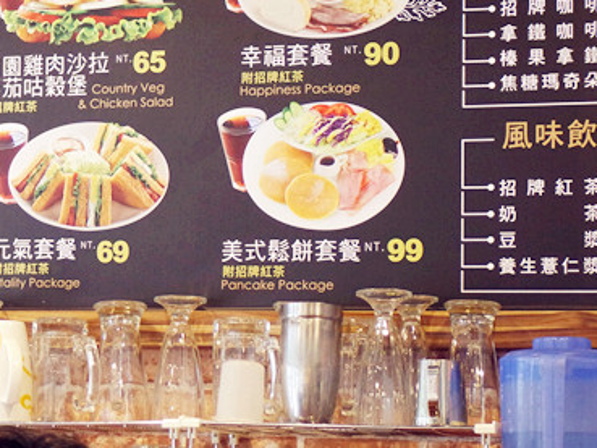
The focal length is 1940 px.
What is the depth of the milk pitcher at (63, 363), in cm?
265.2
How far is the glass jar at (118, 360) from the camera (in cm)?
266.3
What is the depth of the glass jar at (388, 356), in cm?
252.3
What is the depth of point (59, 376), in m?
2.612
